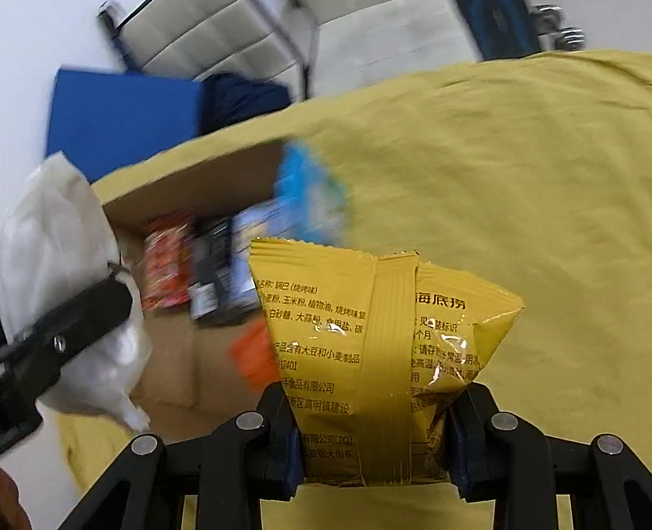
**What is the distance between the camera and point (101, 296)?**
13.9 centimeters

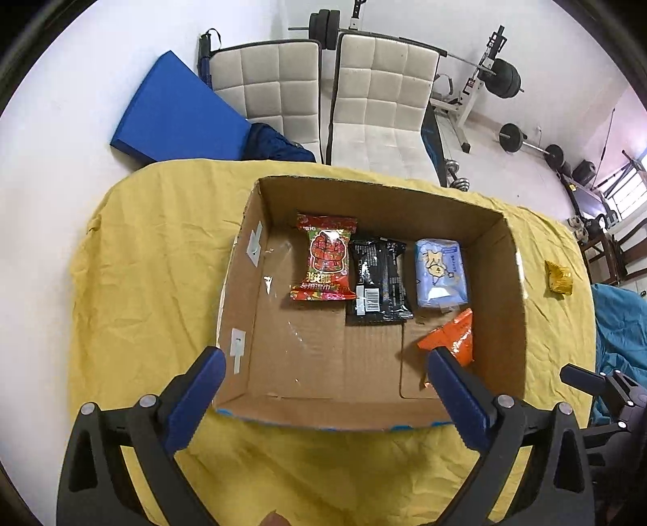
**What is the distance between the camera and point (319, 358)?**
30.3 centimeters

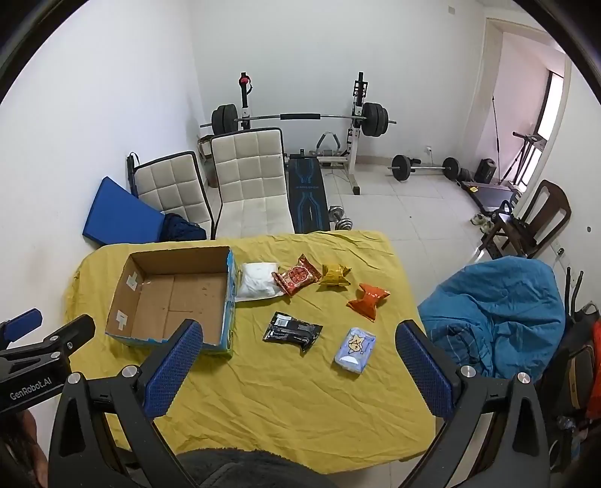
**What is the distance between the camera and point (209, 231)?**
120.7 centimeters

